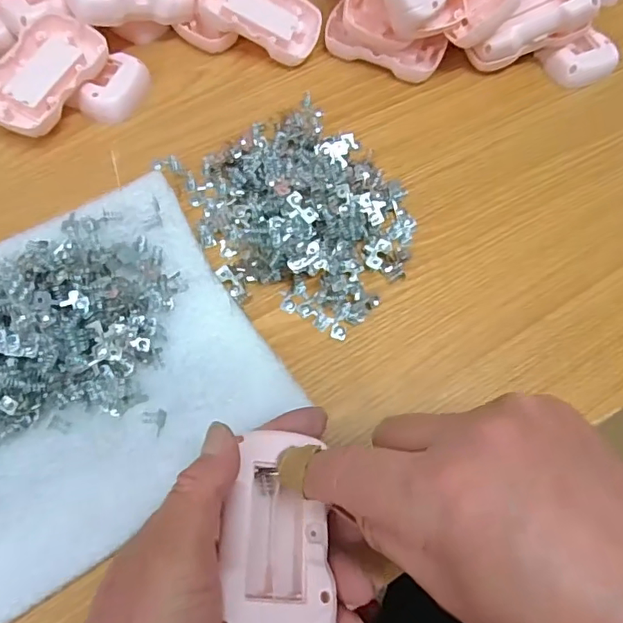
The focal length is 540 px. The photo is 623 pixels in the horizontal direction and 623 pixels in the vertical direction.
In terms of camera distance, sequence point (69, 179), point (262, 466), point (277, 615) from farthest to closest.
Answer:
1. point (69, 179)
2. point (262, 466)
3. point (277, 615)

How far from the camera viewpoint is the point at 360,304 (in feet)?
1.056

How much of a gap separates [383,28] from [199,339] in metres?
0.261

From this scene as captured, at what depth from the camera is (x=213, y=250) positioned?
331 mm

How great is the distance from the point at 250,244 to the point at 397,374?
114 mm

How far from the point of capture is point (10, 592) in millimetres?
249

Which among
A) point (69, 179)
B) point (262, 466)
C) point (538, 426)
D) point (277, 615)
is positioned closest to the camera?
point (538, 426)

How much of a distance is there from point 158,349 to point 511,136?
0.292 m

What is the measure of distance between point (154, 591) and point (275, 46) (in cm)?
35.0

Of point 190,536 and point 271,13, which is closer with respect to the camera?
point 190,536

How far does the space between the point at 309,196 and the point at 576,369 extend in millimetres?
189

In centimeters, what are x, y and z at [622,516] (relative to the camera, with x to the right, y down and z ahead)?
(9.7, 6.4, 17.6)

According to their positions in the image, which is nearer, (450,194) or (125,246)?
(125,246)

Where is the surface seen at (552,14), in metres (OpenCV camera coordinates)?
(0.167, -0.206, 0.374)

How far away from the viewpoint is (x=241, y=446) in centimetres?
24.1

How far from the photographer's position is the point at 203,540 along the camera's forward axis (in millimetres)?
203

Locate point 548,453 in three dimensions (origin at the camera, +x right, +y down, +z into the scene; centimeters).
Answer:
(7.7, 4.6, 18.1)

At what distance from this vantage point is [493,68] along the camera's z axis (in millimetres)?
409

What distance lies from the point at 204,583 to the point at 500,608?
0.327ft

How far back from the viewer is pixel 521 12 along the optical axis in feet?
1.279

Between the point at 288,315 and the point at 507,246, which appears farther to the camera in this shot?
the point at 507,246

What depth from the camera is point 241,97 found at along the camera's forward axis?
0.388 metres

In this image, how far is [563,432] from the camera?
0.192 metres
